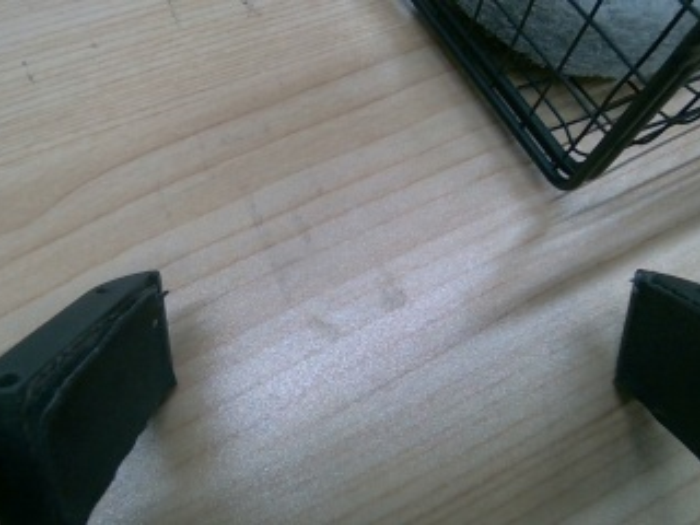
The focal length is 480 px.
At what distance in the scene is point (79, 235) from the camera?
0.365ft

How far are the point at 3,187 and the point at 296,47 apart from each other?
0.085 metres

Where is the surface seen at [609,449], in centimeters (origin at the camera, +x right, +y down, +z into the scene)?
(5.2, 3.7, 9.5)

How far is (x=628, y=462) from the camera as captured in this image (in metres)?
0.094

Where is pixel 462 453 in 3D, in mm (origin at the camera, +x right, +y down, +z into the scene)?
(22, 38, 94)

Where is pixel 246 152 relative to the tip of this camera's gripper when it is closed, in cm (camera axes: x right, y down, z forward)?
(-3.5, -3.6, 0.7)

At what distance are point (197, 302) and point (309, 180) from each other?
40 mm

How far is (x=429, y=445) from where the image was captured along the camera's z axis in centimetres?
9.5

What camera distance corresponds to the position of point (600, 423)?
97 mm

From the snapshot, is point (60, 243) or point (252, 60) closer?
point (60, 243)

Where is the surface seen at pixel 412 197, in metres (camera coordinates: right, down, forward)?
(0.015, -0.016, 0.116)

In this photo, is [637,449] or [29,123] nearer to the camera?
[637,449]

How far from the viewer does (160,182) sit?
117 mm

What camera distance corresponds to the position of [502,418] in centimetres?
9.7

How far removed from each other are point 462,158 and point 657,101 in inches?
1.87

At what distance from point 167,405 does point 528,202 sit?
94 millimetres

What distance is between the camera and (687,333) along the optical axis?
7.4cm

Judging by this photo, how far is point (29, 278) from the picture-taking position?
0.351 feet

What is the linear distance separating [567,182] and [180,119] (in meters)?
0.097

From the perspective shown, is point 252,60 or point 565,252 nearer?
point 565,252

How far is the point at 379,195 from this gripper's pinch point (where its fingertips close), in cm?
2.4

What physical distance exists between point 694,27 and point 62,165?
0.133 m

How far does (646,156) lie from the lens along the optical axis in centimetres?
12.2

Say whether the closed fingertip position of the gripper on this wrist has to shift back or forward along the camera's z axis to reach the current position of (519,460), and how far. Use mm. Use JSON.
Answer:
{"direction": "back", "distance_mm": 19}

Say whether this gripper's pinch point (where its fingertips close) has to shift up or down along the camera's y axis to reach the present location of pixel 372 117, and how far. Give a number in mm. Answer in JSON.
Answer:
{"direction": "up", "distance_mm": 46}
